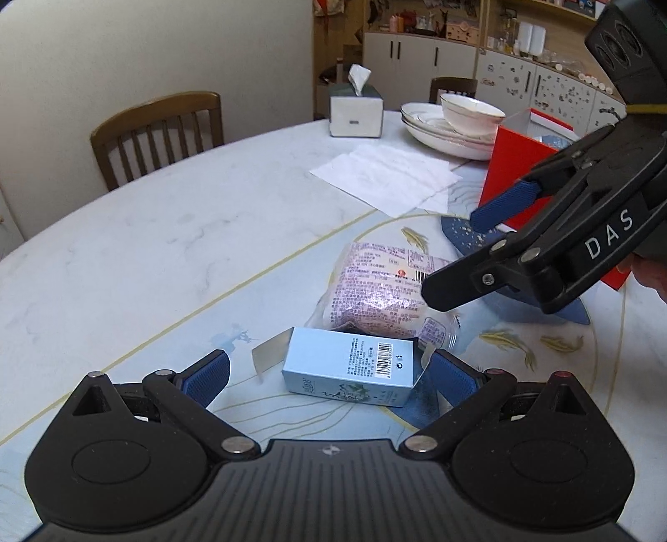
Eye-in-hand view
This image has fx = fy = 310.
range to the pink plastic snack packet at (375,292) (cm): 18.5
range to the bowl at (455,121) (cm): 42.1
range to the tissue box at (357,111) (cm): 45.5
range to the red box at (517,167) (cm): 27.0
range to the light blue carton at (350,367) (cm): 15.9
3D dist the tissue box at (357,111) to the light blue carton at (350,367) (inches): 17.1
